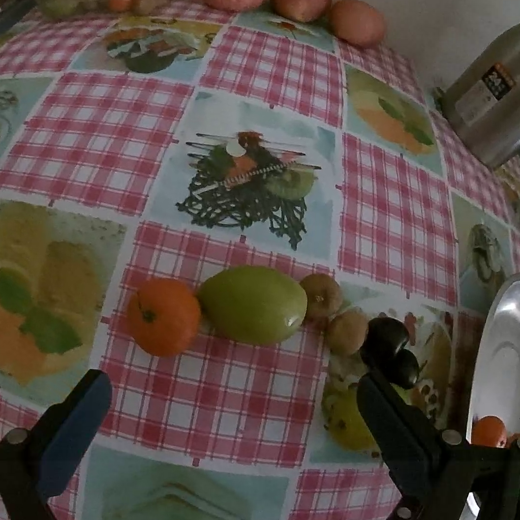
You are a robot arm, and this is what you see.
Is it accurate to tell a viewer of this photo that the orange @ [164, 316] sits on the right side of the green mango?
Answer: no
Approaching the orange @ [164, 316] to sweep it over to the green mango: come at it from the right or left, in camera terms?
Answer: left
